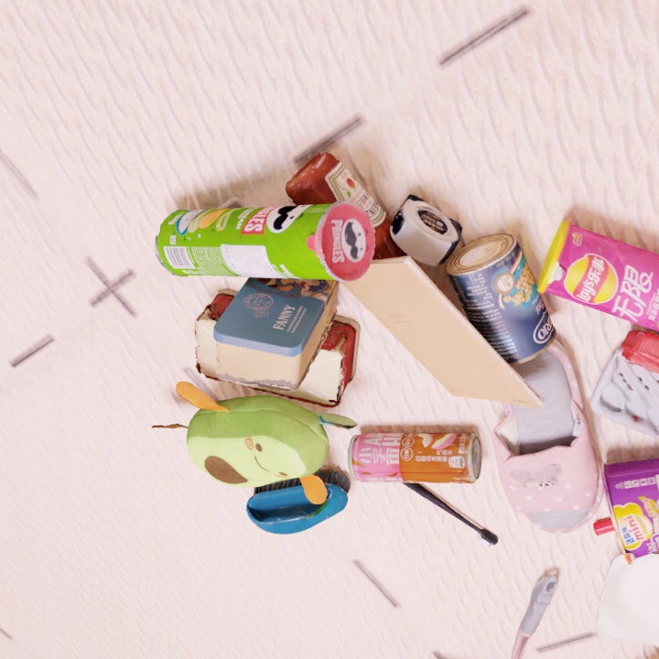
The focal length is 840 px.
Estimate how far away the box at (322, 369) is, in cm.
91.4
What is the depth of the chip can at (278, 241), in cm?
80.0
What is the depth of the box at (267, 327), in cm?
82.4
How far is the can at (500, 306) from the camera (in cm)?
81.9
